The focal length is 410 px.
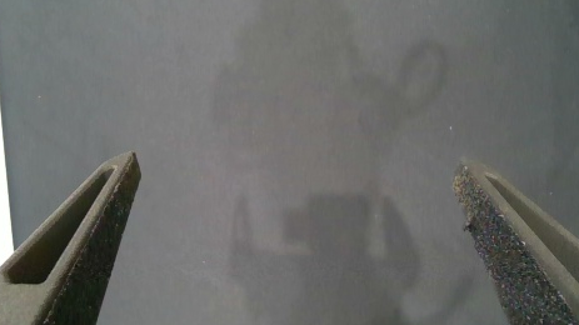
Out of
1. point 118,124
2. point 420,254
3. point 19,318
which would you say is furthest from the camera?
point 118,124

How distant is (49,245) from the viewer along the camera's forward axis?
0.270 ft

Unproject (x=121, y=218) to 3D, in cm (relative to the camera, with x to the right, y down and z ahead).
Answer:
(-4.7, 1.6, 11.0)

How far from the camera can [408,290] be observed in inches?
11.35

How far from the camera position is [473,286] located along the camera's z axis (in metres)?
0.285

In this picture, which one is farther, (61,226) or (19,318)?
(61,226)

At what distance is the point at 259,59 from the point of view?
305 mm

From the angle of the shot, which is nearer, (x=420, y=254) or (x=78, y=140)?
(x=420, y=254)

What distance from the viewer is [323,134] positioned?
0.980 feet

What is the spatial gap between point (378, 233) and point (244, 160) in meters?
0.110

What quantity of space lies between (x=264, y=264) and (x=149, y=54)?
183 millimetres

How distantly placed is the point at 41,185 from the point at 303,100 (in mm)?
219

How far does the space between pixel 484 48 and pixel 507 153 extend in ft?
0.244

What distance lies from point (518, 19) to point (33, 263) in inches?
12.67

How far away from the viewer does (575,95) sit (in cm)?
28.7

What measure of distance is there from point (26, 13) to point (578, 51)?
41.2 cm

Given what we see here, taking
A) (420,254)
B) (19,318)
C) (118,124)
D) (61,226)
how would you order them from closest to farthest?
1. (19,318)
2. (61,226)
3. (420,254)
4. (118,124)

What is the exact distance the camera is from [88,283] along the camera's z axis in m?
0.083

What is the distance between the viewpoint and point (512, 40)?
29.2 centimetres

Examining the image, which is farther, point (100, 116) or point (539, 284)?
point (100, 116)

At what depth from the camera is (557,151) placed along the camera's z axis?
0.286 metres

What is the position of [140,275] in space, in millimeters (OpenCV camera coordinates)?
(-116, 88, 304)

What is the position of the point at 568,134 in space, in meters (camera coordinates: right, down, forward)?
(0.188, -0.019, 0.286)
